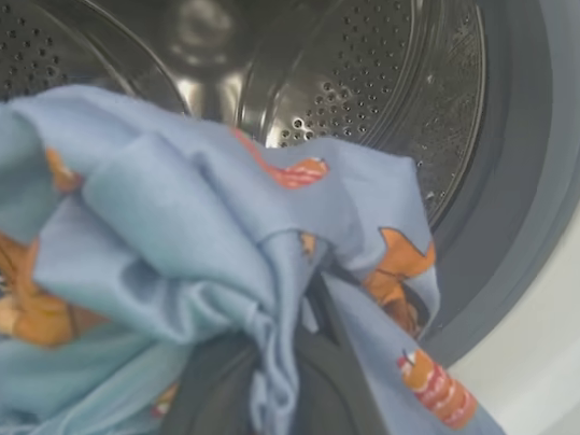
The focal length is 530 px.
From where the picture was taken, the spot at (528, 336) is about 0.302 metres away.
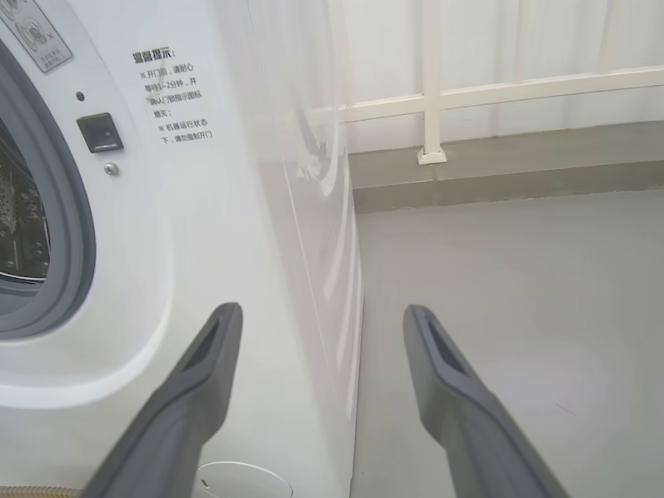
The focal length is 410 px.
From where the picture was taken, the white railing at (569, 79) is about 0.900 metres away.
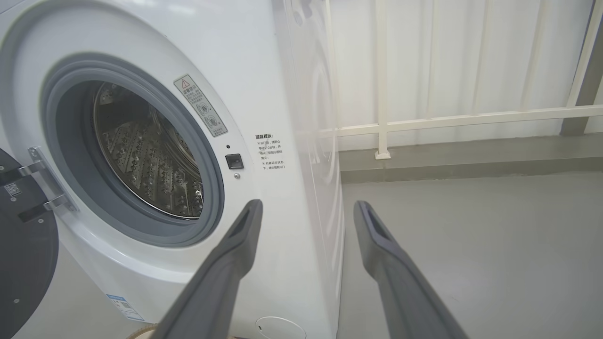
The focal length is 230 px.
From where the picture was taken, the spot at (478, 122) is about 0.921 metres away.
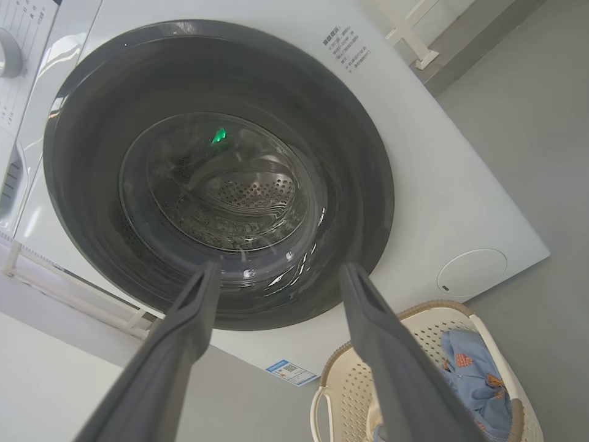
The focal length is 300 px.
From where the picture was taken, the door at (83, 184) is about 0.378 metres away.
